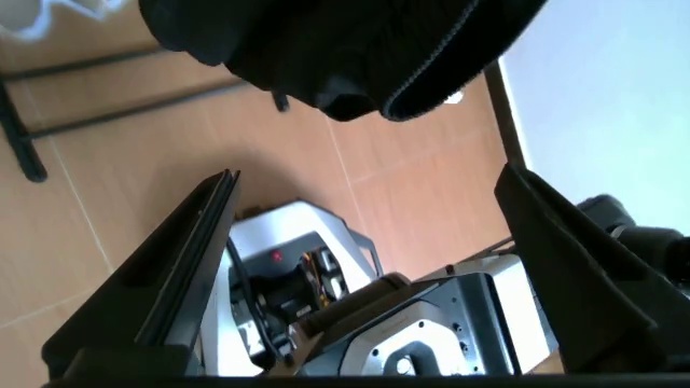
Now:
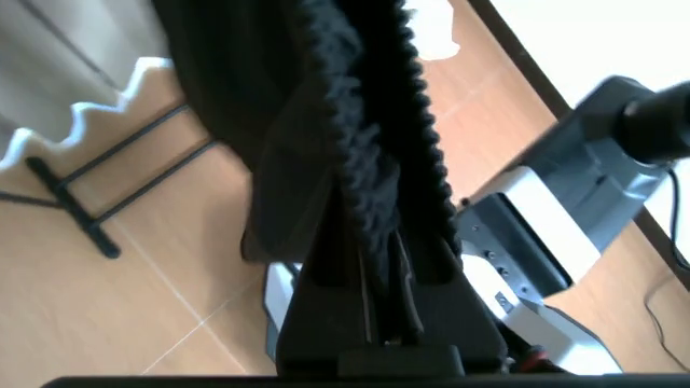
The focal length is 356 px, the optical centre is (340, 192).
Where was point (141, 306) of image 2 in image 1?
[52, 243]
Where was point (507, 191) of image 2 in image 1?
[494, 274]
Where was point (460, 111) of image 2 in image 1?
[439, 154]
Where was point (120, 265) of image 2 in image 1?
[40, 190]
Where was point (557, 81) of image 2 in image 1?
[529, 158]
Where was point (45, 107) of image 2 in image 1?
out of view
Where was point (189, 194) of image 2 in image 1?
[147, 141]
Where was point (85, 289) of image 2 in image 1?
out of view
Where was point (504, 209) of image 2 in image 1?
[485, 290]
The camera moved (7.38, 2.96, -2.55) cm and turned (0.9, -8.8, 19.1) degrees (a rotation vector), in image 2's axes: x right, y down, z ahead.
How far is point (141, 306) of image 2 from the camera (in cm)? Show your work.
Match in image 1: (52, 243)
Lens distortion: small
Without the rotation = (52, 243) rotated by (-0.9, 8.8, -19.1) degrees = (160, 318)
Disparity in x = 160 − 141 = 19 px
Pixels from centre = 160 − 340 = -180 px
Depth = (focal length × move right − pixels from centre × move ahead) ÷ disparity = (356 × 7.38 − (-180) × (-2.55)) ÷ 19 = (2627.28 − 459) ÷ 19 = 2168.28 ÷ 19 = 114.1 cm
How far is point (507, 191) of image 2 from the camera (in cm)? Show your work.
Match in image 1: (494, 274)
Lens distortion: small
Without the rotation = (494, 274) rotated by (-0.9, 8.8, -19.1) degrees = (586, 218)
Disparity in x = 586 − 507 = 79 px
Pixels from centre = 586 − 340 = 246 px
Depth = (focal length × move right − pixels from centre × move ahead) ÷ disparity = (356 × 7.38 − 246 × (-2.55)) ÷ 79 = (2627.28 − (-627.3)) ÷ 79 = 3254.58 ÷ 79 = 41.2 cm
